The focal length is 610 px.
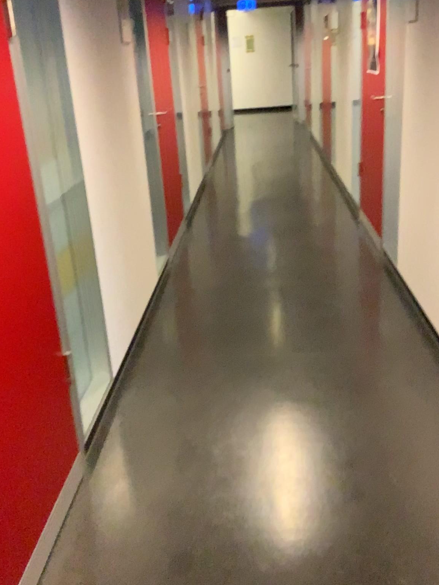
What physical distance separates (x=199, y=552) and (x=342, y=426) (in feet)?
2.65

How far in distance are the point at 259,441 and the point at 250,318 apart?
1143mm

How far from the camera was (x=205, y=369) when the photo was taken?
2.92 m

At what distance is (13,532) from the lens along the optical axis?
1.67 meters

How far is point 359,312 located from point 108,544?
6.41 feet

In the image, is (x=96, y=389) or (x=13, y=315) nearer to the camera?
(x=13, y=315)

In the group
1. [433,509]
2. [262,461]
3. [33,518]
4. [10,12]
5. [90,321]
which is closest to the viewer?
[10,12]

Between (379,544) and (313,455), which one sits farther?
(313,455)

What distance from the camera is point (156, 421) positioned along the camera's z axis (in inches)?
100

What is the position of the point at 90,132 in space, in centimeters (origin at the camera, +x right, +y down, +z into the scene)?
(-54, -67, 254)

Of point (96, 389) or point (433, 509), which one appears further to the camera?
point (96, 389)

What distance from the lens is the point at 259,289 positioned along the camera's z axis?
382 centimetres

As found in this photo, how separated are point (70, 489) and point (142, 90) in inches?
101

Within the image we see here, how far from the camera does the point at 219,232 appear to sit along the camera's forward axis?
4955 mm

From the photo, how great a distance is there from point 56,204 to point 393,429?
5.00ft

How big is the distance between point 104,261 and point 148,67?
1788mm

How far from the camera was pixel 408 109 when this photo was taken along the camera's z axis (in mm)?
3291

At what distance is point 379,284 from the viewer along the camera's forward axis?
3771 millimetres

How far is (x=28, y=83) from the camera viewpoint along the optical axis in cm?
206

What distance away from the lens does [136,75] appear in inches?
146

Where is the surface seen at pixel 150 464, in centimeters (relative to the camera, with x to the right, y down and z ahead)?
(-25, 63, 230)

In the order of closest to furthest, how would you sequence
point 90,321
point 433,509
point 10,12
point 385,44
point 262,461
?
point 10,12
point 433,509
point 262,461
point 90,321
point 385,44

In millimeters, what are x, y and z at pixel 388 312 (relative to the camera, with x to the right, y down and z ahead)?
(939, 112, 3413)
